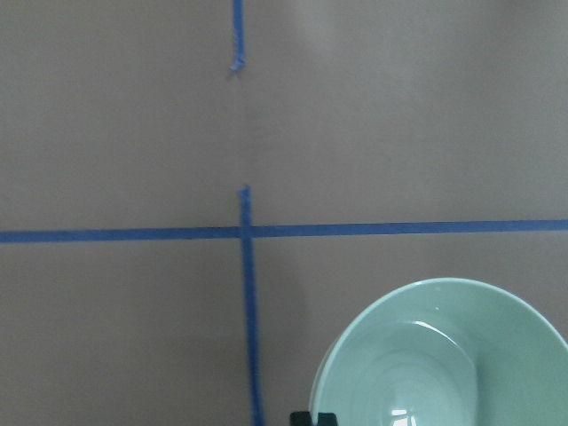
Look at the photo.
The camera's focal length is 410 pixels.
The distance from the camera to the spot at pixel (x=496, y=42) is 17.7 inches.
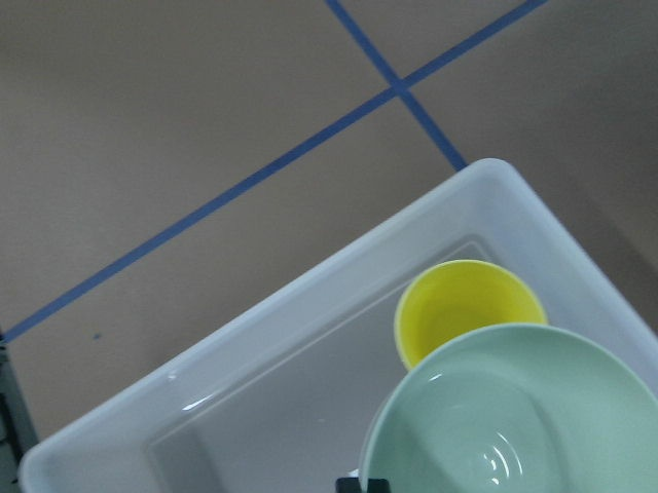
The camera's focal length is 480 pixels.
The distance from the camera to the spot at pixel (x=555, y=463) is 8.6 inches.
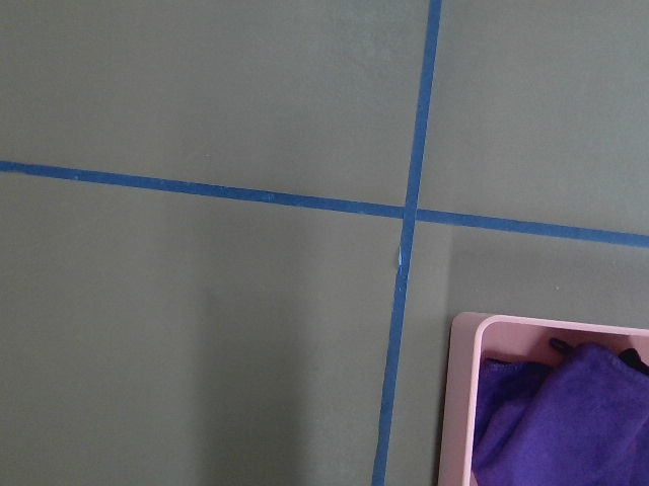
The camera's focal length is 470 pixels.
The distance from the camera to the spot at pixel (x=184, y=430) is 15.6 inches.
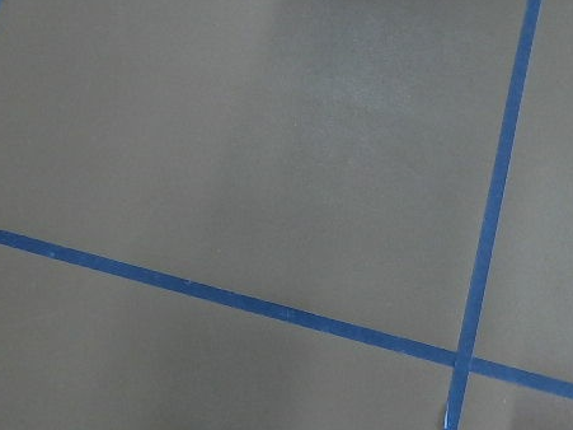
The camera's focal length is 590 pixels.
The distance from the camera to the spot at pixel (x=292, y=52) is 17.3 inches.
